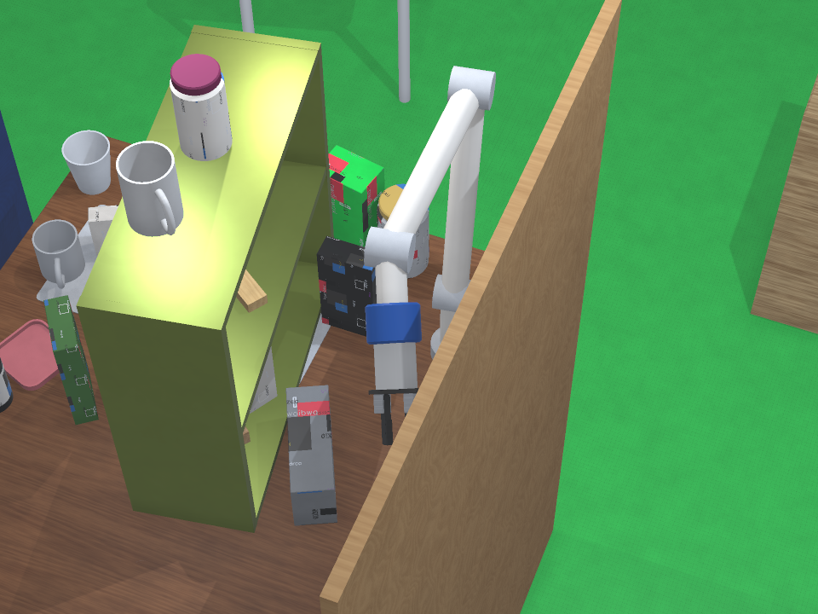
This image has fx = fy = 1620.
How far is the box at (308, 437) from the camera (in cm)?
238.3
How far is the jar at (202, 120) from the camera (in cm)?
219.1
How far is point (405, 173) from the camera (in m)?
3.901
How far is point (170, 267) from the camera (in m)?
2.025
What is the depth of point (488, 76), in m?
2.192
